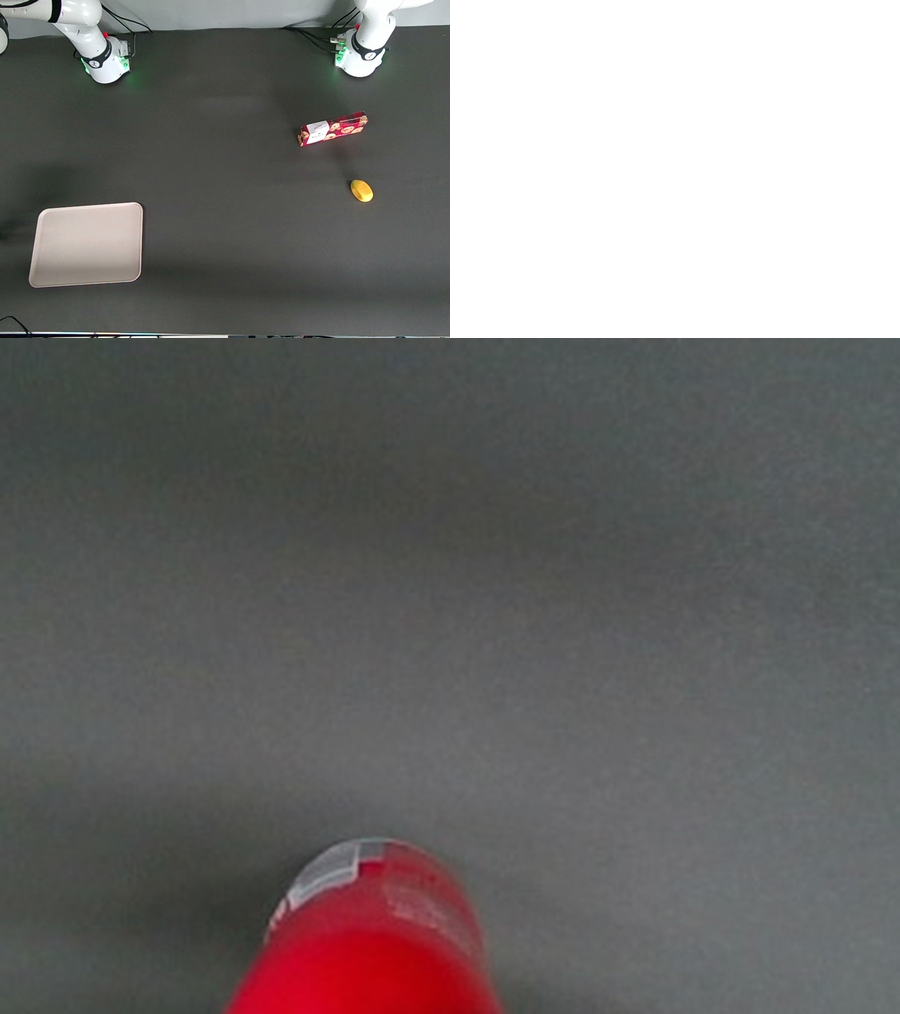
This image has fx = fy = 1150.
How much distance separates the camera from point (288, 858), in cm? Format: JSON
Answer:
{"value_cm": 28.4}
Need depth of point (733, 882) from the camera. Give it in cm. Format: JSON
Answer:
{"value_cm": 29.3}
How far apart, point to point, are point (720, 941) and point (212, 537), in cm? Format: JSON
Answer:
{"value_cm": 16.5}
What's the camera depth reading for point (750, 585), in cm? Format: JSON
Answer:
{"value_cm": 29.3}
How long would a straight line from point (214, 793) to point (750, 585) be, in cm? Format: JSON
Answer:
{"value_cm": 14.5}
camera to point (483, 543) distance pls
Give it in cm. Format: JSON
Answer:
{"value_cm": 28.8}
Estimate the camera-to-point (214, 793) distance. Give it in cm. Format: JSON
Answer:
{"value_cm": 28.3}
